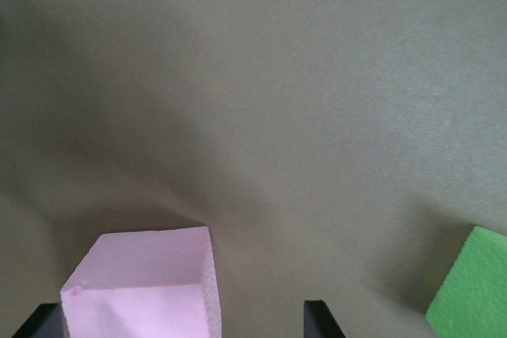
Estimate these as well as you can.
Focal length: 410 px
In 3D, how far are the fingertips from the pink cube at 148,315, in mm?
21 millimeters.
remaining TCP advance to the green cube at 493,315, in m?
0.011 meters more.
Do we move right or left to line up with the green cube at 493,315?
Right for the green cube at 493,315.
